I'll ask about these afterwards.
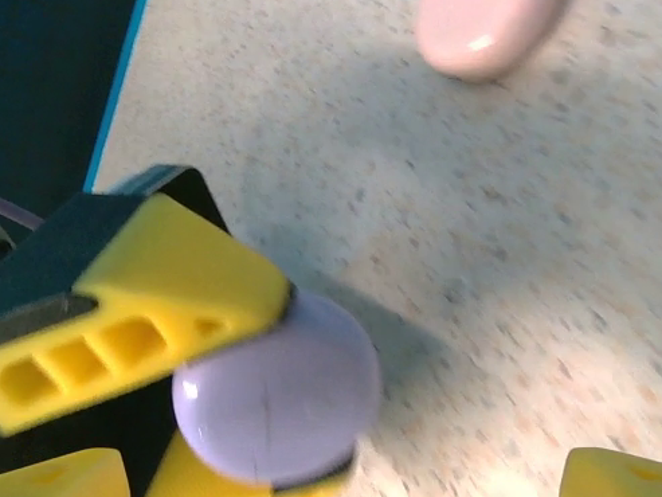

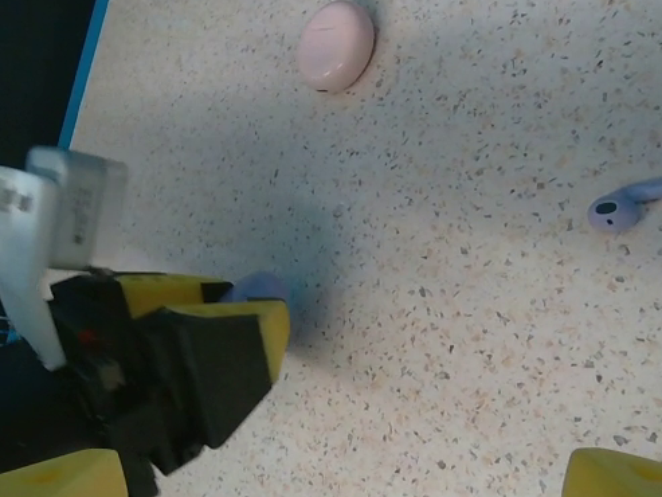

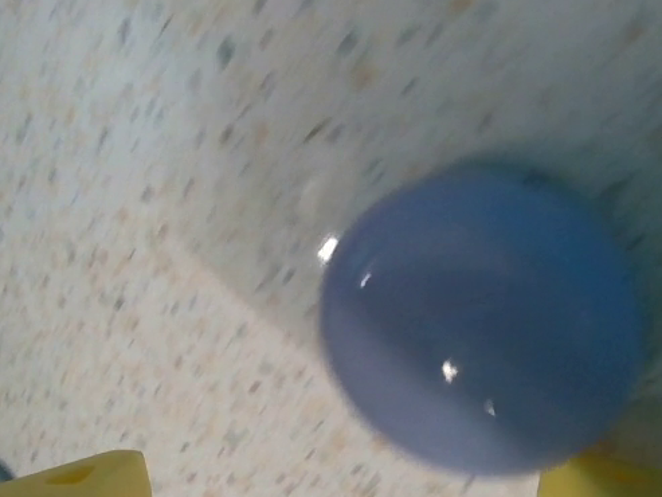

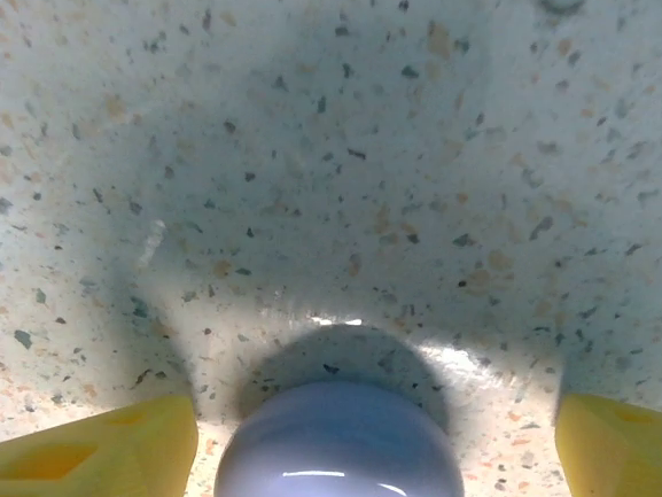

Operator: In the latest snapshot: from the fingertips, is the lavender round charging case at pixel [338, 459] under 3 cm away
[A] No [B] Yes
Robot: B
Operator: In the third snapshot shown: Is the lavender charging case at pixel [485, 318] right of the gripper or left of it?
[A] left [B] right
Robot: B
